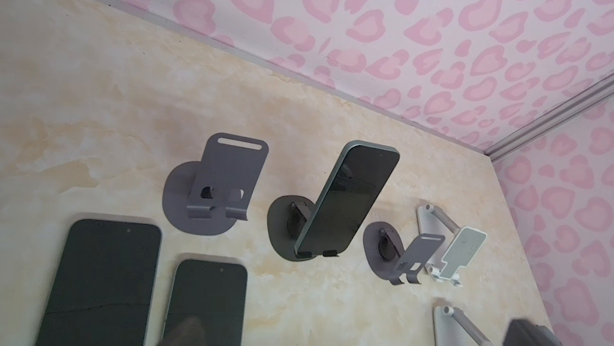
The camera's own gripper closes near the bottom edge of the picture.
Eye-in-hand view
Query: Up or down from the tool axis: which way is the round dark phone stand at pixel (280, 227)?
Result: down
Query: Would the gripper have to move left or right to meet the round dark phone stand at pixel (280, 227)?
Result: left
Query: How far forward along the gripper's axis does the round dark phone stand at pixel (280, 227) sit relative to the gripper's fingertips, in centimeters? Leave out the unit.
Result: 26.0
